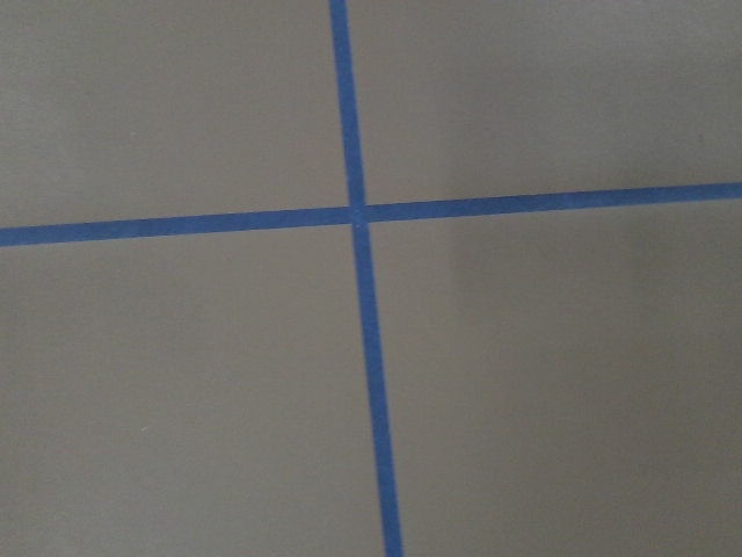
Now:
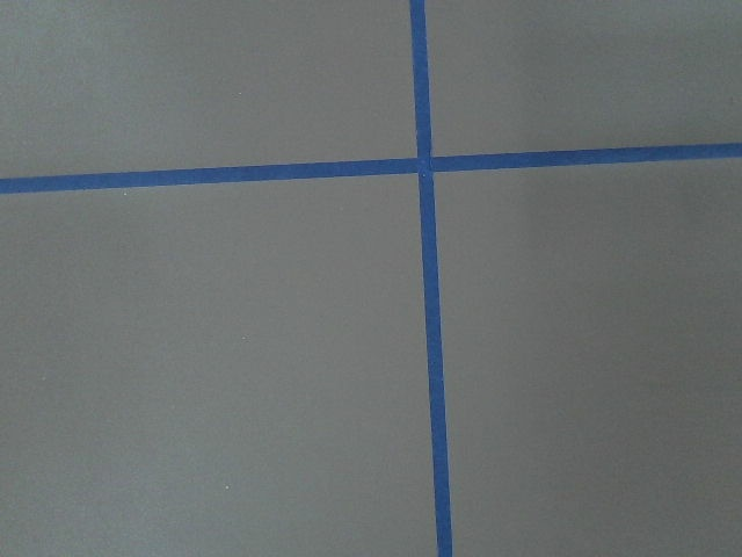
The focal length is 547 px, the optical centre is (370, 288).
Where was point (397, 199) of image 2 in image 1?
[327, 253]
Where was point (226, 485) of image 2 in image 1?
out of view
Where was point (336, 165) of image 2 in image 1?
[257, 217]
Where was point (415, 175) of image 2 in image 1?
[348, 226]
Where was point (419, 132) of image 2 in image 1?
[350, 178]
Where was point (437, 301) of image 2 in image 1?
[377, 367]
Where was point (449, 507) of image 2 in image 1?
out of view
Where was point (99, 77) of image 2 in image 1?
out of view
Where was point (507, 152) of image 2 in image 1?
[448, 198]
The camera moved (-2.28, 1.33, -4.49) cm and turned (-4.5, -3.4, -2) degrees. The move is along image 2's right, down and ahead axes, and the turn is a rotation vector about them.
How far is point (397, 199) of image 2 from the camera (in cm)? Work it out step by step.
Same point in image 1: (327, 253)
Lens distortion: small
Corrected for the turn = (327, 253) rotated by (4.5, 3.4, 2) degrees = (361, 209)
Parallax in x = 361 − 397 = -36 px
Pixels from centre = 361 − 370 = -9 px
Depth = (focal length × move right − pixels from centre × move ahead) / parallax = (547 × (-2.28) − (-9) × (-4.49)) / (-36) = (-1247.16 − 40.41) / (-36) = -1287.57 / (-36) = 35.8 cm
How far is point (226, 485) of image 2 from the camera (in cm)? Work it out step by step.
Same point in image 1: out of view, so can't triangulate
Depth ≈ 36.3 cm
